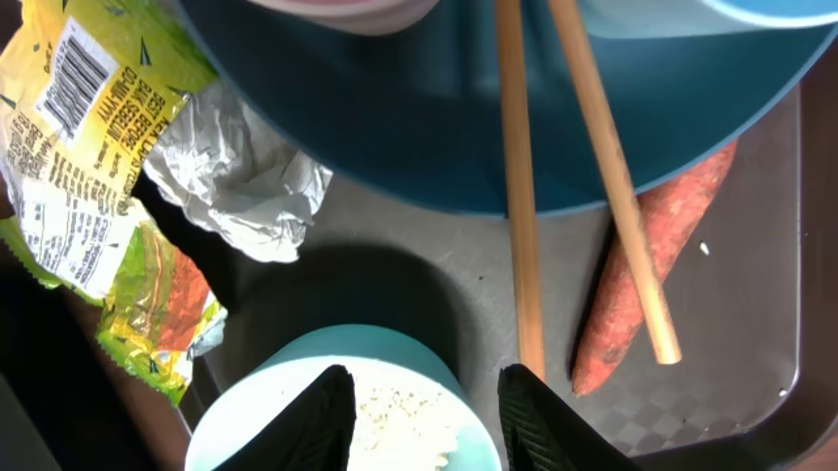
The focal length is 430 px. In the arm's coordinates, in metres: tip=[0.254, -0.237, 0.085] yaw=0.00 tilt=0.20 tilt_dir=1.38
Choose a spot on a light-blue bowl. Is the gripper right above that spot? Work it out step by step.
Light-blue bowl: at (364, 347)
Spot straight below the gripper: (412, 260)
Offset right in the picture ≈ -0.017 m
Offset up in the picture ≈ -0.021 m
Picture right, in the arm's axes = (cos(yaw), sin(yaw)) = (cos(0.00), sin(0.00)) = (1.000, 0.000)
Picture up, in the arm's axes = (-sin(yaw), cos(yaw)) = (0.000, 1.000)
Move = offset right × picture right + offset up × picture up = -0.017 × (1.000, 0.000) + (-0.021) × (0.000, 1.000) = (-0.017, -0.021) m
Goal = tip + move = (0.254, -0.237) + (-0.017, -0.021) = (0.237, -0.258) m
Distance to move = √((-0.017)² + (-0.021)²) = 0.027 m
Lined up (within 0.02 m)? 0.027 ≥ 0.02, so no
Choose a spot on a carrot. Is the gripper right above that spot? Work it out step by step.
Carrot: at (673, 203)
Spot straight below the gripper: (412, 260)
Offset right in the picture ≈ 0.093 m
Offset up in the picture ≈ 0.031 m
Picture right, in the arm's axes = (cos(yaw), sin(yaw)) = (cos(0.00), sin(0.00)) = (1.000, 0.000)
Picture up, in the arm's axes = (-sin(yaw), cos(yaw)) = (0.000, 1.000)
Move = offset right × picture right + offset up × picture up = 0.093 × (1.000, 0.000) + 0.031 × (0.000, 1.000) = (0.093, 0.031) m
Goal = tip + move = (0.254, -0.237) + (0.093, 0.031) = (0.347, -0.206) m
Distance to move = √(0.093² + 0.031²) = 0.098 m
Lined up (within 0.02 m)? 0.098 ≥ 0.02, so no
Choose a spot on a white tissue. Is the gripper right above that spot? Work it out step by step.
White tissue: at (242, 181)
Spot straight below the gripper: (412, 260)
Offset right in the picture ≈ -0.058 m
Offset up in the picture ≈ 0.038 m
Picture right, in the arm's axes = (cos(yaw), sin(yaw)) = (cos(0.00), sin(0.00)) = (1.000, 0.000)
Picture up, in the arm's axes = (-sin(yaw), cos(yaw)) = (0.000, 1.000)
Move = offset right × picture right + offset up × picture up = -0.058 × (1.000, 0.000) + 0.038 × (0.000, 1.000) = (-0.058, 0.038) m
Goal = tip + move = (0.254, -0.237) + (-0.058, 0.038) = (0.196, -0.199) m
Distance to move = √((-0.058)² + 0.038²) = 0.069 m
Lined up (within 0.02 m)? 0.069 ≥ 0.02, so no
